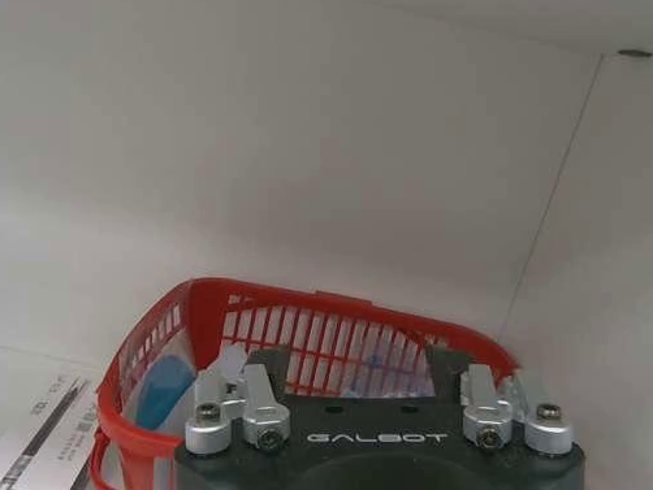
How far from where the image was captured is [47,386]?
16.00 inches

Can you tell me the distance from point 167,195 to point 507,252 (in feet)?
0.855

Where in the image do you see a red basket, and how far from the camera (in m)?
[316,325], 0.401 m

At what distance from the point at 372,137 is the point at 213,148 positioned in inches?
4.50

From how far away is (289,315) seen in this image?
40.0 centimetres

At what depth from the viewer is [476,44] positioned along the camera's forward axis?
1.102ft

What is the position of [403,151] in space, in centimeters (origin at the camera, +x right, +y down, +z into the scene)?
(5.5, -6.7, 36.3)

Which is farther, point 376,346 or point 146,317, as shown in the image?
point 376,346

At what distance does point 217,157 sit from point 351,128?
3.91 inches

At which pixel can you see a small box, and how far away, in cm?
[16, 489], 29.3 cm

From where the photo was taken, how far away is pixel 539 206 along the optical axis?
0.371 m

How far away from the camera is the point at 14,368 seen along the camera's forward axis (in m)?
0.418

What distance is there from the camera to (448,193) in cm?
37.2

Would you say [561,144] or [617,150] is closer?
[617,150]

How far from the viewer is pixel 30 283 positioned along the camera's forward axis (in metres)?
0.416

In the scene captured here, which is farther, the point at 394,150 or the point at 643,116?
the point at 394,150

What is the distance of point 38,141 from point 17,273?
0.113 m

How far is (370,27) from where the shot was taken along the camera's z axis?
1.102 ft

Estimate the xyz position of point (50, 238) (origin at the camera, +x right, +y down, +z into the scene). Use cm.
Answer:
(-21.6, -0.5, 40.1)
